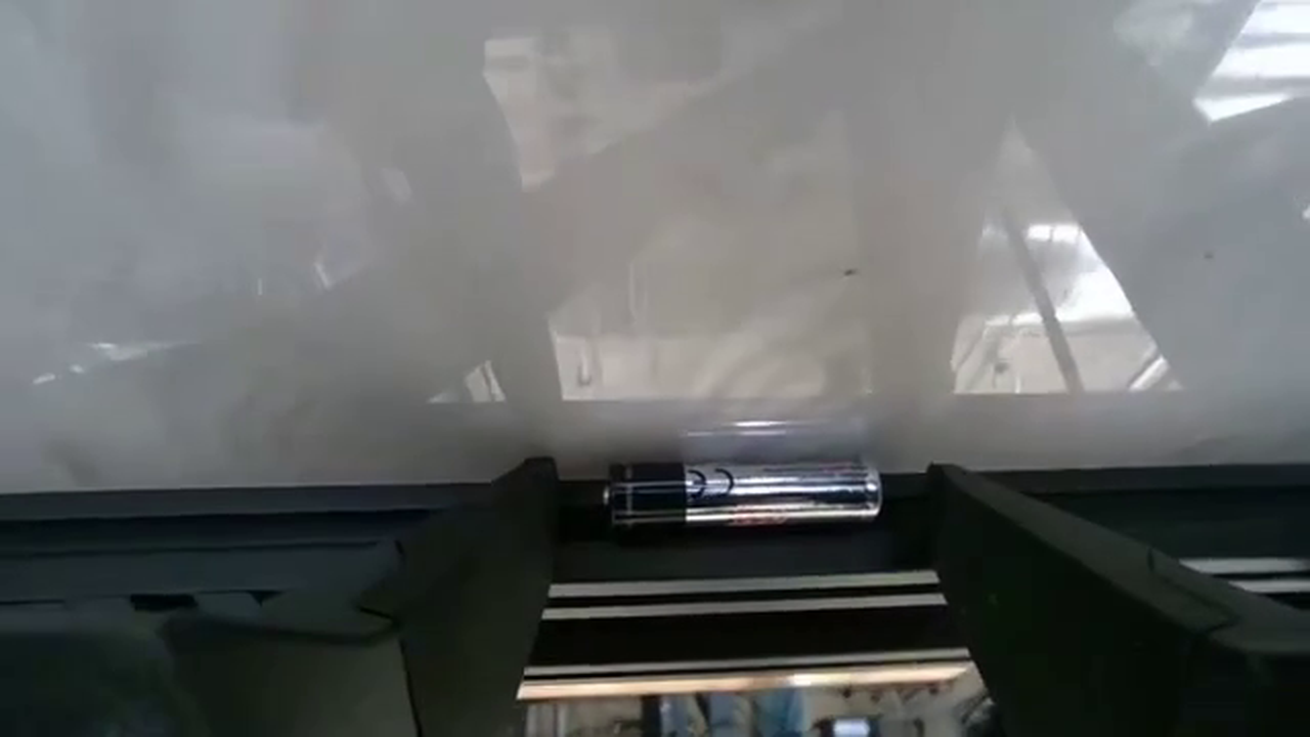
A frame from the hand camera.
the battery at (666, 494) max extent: 4.2 cm
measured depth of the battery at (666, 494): 10.1 cm
